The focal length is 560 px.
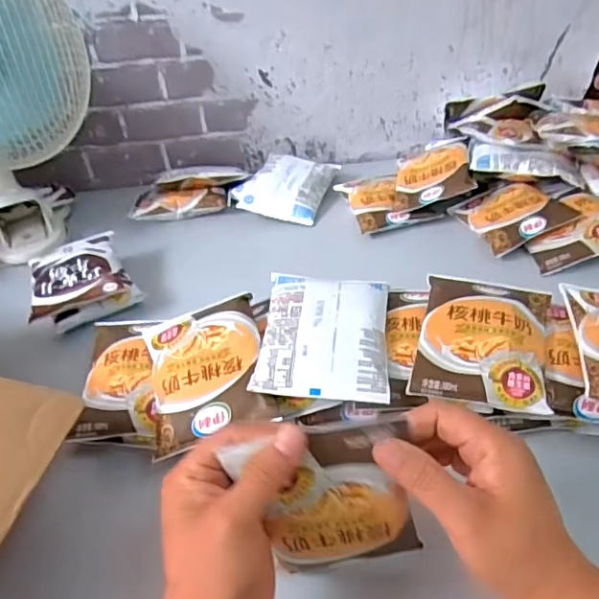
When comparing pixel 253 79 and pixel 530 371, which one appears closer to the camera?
pixel 530 371

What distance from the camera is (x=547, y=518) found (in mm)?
254

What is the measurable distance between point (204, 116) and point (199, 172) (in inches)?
3.65

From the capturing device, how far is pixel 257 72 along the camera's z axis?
2.696ft

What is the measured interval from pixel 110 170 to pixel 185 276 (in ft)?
1.028

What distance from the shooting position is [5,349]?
62.9cm

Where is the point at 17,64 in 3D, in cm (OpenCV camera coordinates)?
(-28.7, -23.0, 66.0)

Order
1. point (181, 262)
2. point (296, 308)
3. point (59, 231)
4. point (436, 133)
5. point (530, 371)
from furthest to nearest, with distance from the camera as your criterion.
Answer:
point (436, 133) > point (59, 231) > point (181, 262) > point (296, 308) > point (530, 371)

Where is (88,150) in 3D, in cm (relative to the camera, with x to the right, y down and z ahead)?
(-29.6, -19.7, 87.8)

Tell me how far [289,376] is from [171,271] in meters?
0.315

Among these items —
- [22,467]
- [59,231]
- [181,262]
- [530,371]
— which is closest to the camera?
[22,467]

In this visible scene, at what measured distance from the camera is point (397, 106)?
2.787 feet

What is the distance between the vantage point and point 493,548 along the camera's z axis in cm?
24.4

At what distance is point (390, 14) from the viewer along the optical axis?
30.95 inches

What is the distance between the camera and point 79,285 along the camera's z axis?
1.989ft

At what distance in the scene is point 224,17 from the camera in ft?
2.588

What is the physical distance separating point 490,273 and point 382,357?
247 mm

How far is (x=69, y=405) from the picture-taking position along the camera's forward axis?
0.393m

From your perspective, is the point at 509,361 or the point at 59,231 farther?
the point at 59,231

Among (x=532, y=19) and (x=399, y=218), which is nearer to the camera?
(x=399, y=218)

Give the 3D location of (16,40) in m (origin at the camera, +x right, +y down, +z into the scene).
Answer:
(-0.284, -0.250, 0.654)

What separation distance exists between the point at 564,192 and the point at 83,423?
0.576 metres

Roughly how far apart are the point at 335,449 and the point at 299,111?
25.76 inches
